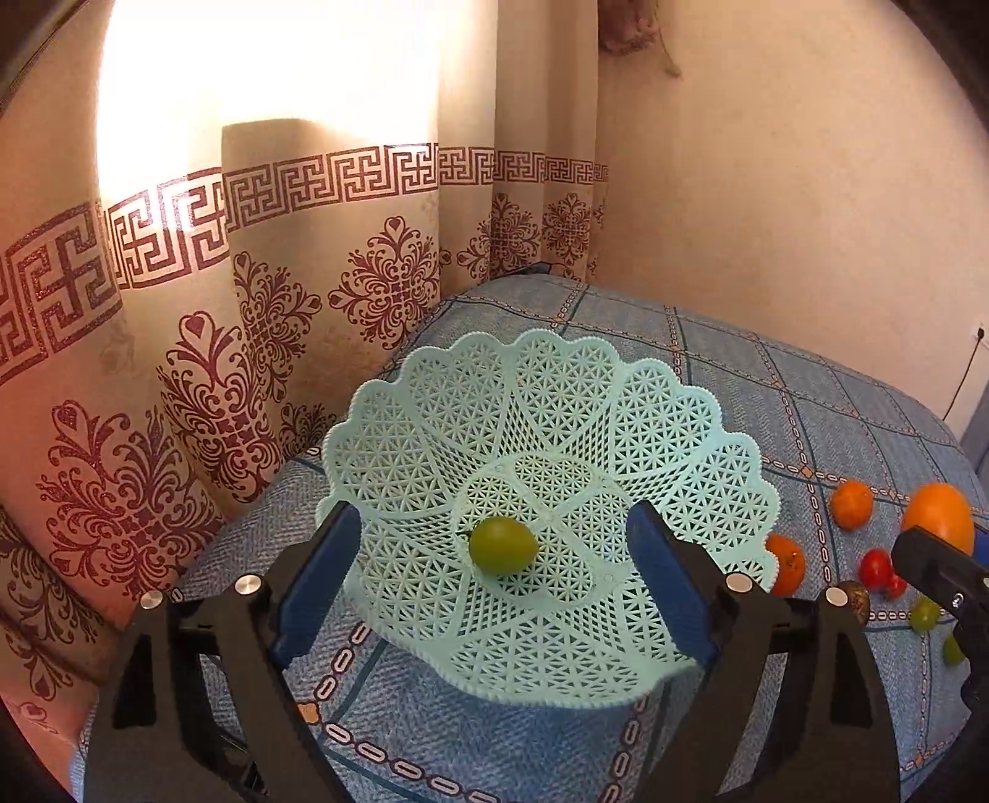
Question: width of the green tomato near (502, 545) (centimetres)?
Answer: Roughly 3.1 cm.

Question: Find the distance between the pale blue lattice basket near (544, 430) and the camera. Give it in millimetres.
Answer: Roughly 249 mm.

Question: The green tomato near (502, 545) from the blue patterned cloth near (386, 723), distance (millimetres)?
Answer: Roughly 97 mm.

